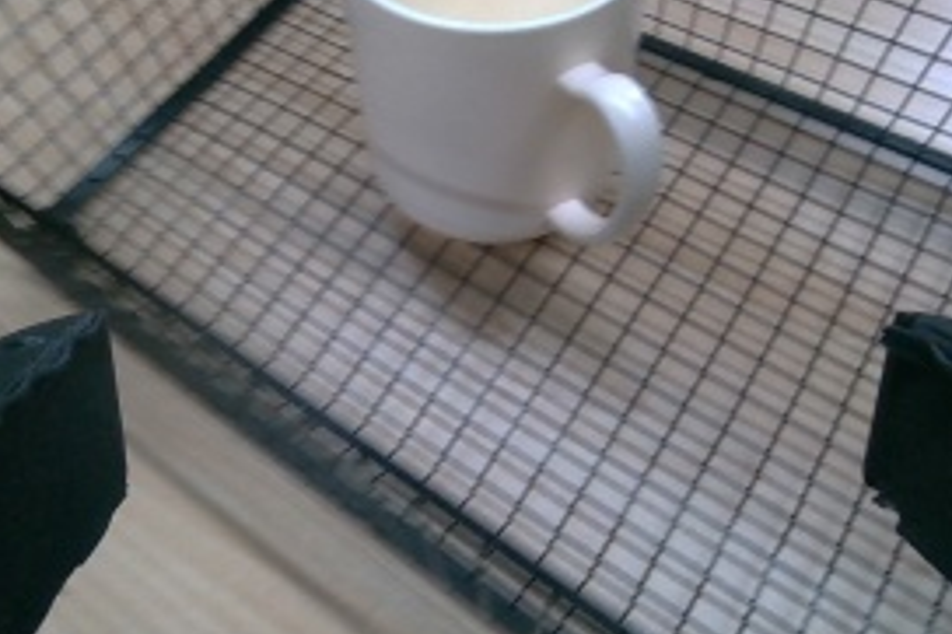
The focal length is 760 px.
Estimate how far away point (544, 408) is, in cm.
23.2
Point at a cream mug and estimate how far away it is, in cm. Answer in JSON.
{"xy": [498, 43], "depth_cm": 17.2}
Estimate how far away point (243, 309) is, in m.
0.261
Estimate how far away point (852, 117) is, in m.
0.266
